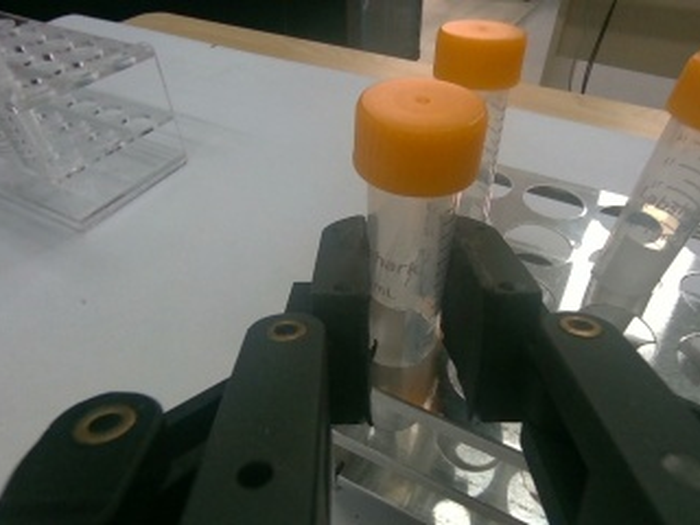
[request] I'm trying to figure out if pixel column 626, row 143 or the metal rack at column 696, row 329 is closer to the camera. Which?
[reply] metal rack at column 696, row 329
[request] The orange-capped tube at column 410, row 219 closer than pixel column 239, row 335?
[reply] Yes
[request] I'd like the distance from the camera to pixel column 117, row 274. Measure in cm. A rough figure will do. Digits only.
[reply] 24
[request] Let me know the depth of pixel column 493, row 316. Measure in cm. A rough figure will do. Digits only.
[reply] 7
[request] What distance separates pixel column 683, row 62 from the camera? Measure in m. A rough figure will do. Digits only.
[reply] 1.19
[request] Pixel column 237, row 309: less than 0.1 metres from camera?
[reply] No
